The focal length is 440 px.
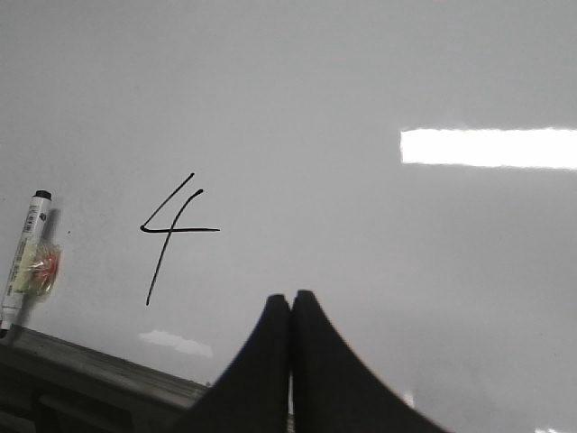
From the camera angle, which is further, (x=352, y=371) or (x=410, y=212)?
(x=410, y=212)

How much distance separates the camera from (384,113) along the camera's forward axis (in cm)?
34.3

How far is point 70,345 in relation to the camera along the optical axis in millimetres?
372

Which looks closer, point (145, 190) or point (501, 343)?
point (501, 343)

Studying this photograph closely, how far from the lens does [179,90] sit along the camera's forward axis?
1.414 feet

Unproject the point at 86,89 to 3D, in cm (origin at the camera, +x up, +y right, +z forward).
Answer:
(12.6, -22.2, 48.0)

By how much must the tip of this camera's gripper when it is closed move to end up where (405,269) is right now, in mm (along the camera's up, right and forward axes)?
(-10, 75, 179)

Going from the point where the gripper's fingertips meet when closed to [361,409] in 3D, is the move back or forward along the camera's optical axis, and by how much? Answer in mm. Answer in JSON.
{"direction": "back", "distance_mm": 52}

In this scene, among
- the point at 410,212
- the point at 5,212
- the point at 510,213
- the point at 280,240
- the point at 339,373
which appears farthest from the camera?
the point at 5,212

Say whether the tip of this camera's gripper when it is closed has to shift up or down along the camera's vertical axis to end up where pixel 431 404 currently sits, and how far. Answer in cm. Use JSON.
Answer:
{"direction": "down", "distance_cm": 8.5}

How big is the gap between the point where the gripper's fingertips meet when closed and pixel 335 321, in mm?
192

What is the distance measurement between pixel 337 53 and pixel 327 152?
9.3cm

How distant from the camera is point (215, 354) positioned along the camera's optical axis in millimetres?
322

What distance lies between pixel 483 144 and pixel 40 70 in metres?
0.493

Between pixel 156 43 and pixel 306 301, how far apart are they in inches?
16.99

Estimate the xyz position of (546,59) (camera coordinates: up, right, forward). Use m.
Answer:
(0.102, 0.177, 0.310)

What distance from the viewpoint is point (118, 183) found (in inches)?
16.40

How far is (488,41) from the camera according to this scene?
0.330 m

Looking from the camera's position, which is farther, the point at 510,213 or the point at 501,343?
the point at 510,213

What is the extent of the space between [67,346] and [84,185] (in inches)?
5.93

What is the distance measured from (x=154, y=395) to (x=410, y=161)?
0.821ft

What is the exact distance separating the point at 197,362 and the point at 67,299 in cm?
14.8

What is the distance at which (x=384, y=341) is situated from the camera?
285mm

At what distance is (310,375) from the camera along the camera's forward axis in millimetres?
76

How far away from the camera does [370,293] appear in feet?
0.982

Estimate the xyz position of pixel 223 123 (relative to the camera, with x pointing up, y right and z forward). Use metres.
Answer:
(0.075, -0.062, 0.397)

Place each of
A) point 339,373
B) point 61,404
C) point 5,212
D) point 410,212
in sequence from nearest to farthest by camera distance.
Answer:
1. point 339,373
2. point 410,212
3. point 61,404
4. point 5,212
